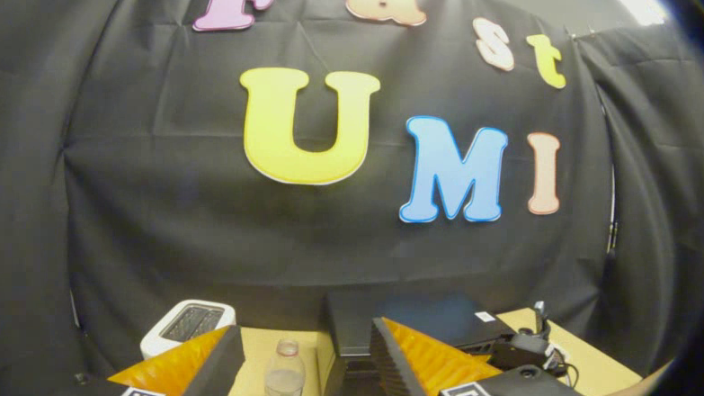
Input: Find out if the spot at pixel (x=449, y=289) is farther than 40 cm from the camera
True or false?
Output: true
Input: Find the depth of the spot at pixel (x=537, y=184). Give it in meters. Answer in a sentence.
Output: The spot at pixel (x=537, y=184) lies at roughly 0.87 m from the camera.
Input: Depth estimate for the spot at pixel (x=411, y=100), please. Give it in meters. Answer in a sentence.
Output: The distance between the lens and the spot at pixel (x=411, y=100) is 0.74 m.
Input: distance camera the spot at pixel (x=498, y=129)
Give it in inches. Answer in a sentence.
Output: The depth of the spot at pixel (x=498, y=129) is 32 in.
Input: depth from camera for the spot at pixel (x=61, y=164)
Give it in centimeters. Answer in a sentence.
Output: In camera coordinates, the spot at pixel (x=61, y=164) has a depth of 48 cm.
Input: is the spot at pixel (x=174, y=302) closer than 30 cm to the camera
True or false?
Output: false
